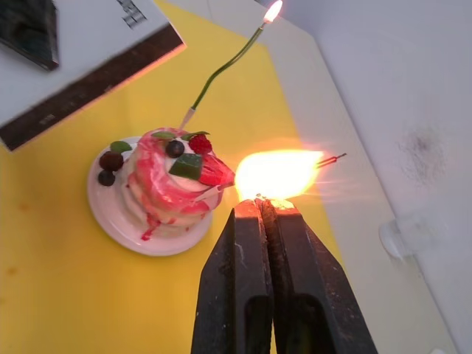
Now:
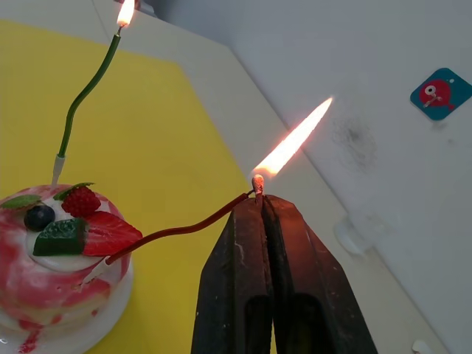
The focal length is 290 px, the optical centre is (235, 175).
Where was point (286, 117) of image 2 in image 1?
[355, 114]
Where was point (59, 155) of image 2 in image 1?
[192, 108]
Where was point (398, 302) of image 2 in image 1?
[427, 311]
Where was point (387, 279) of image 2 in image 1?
[421, 288]
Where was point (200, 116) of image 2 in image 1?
[279, 98]
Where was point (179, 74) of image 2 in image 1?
[266, 57]
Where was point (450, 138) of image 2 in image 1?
out of view
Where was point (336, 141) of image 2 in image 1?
[402, 147]
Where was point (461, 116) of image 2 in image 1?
out of view
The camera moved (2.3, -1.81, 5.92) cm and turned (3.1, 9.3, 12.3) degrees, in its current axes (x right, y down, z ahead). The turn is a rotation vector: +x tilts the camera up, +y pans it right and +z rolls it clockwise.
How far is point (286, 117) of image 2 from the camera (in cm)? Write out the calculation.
In image 1: (355, 114)
Lens distortion: small
Without the rotation = (355, 114) rotated by (-3.1, -9.3, -12.3) degrees = (289, 115)
Disparity in x = 289 - 286 = 3 px, too small to triangulate
Depth by eye ~ 73.1 cm
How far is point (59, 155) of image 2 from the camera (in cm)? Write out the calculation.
In image 1: (192, 108)
Lens distortion: small
Without the rotation = (192, 108) rotated by (-3.1, -9.3, -12.3) degrees = (131, 138)
Disparity in x = 131 - 59 = 72 px
Pixels from centre = 131 - 235 = -104 px
Depth = (focal length * move right - pixels from centre * move ahead) / disparity = (290 * 2.3 - (-104) * 5.92) / 72 = (667 - (-615.68)) / 72 = 1282.68 / 72 = 17.8 cm
